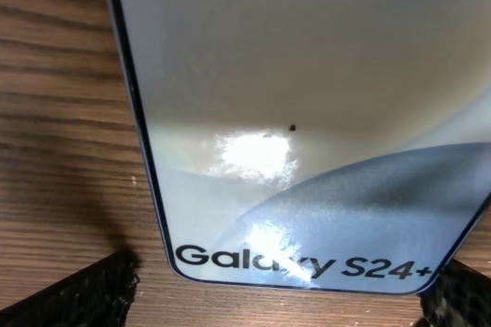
- TCP to the phone near <344, 110>, side/vertical/depth components?
A. right 1.3 centimetres, down 5.6 centimetres, back 1.6 centimetres B. right 1.3 centimetres, up 5.6 centimetres, back 1.6 centimetres
- B
